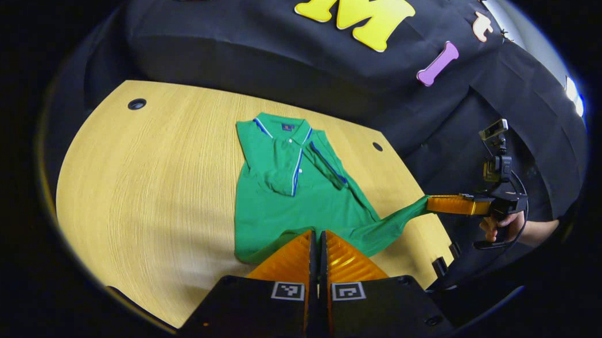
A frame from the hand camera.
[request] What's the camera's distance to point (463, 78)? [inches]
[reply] 21.2
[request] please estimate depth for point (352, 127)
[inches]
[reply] 26.5
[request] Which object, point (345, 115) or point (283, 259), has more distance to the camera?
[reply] point (345, 115)
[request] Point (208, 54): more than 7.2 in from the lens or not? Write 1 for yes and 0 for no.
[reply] 1
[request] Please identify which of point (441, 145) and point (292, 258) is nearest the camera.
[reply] point (292, 258)
